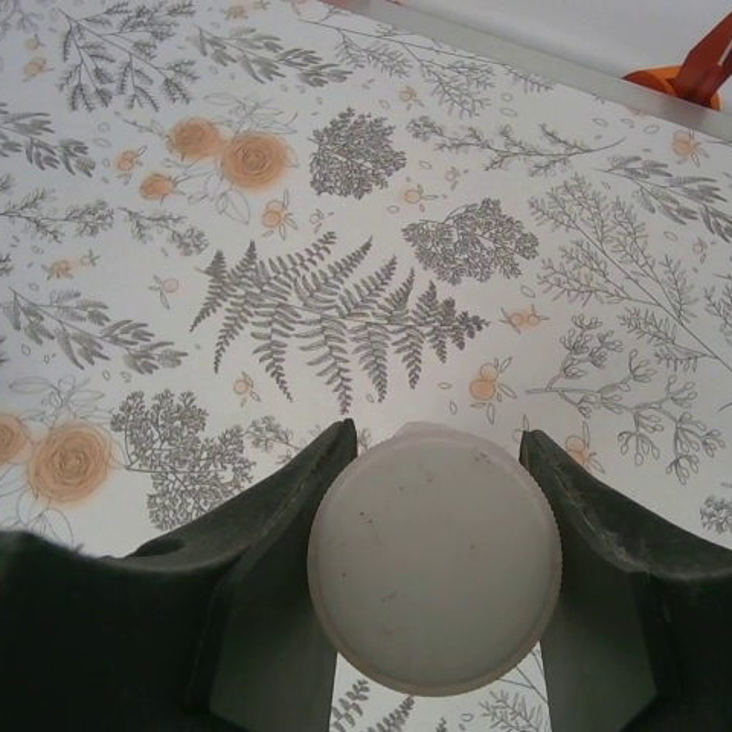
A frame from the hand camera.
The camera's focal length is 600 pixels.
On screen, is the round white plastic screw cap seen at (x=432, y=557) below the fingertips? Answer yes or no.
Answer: Yes
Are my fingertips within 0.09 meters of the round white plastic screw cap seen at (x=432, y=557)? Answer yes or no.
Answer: Yes
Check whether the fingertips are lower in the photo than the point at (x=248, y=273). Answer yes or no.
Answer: Yes
